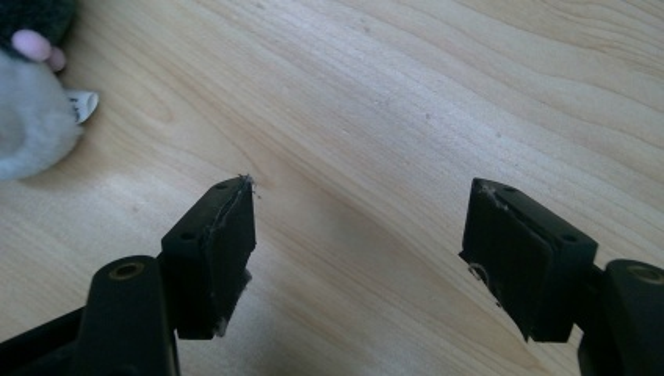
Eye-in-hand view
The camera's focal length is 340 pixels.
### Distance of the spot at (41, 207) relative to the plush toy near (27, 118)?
approximately 4.5 centimetres

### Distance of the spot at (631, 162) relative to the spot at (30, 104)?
approximately 24.0 centimetres

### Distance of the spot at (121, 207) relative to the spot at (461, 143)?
approximately 14.7 centimetres

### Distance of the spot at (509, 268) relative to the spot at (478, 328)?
approximately 7.9 centimetres

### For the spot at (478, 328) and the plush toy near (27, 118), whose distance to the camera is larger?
the spot at (478, 328)

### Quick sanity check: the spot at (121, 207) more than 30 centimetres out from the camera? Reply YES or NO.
NO

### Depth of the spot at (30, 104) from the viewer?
approximately 11.2 centimetres

